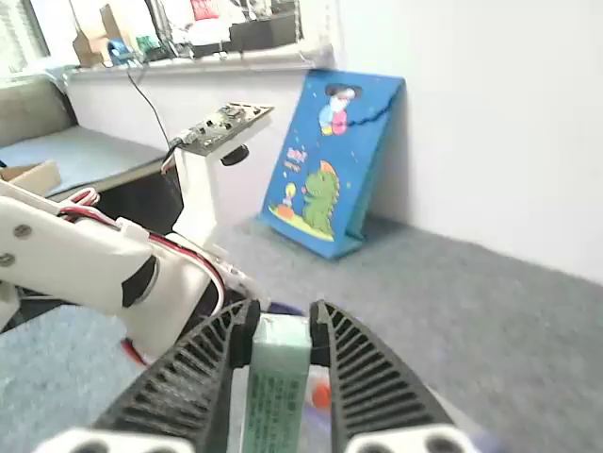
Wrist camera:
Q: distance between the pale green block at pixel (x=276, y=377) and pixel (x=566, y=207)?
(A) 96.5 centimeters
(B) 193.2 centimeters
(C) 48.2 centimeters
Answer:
(C)
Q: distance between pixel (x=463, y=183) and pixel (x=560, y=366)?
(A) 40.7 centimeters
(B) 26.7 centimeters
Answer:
(B)
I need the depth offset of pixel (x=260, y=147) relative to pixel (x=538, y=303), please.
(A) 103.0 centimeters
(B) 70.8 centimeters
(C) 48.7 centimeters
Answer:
(C)
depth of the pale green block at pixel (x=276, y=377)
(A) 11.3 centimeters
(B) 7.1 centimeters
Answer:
(A)
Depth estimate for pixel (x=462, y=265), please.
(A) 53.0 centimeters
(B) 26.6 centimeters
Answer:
(A)
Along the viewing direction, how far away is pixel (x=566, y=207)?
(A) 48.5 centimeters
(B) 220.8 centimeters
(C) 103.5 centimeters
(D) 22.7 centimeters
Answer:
(A)
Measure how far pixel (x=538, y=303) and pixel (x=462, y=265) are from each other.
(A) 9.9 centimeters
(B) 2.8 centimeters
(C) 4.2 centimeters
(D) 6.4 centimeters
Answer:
(A)
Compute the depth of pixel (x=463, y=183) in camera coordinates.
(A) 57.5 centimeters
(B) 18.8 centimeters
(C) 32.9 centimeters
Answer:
(A)
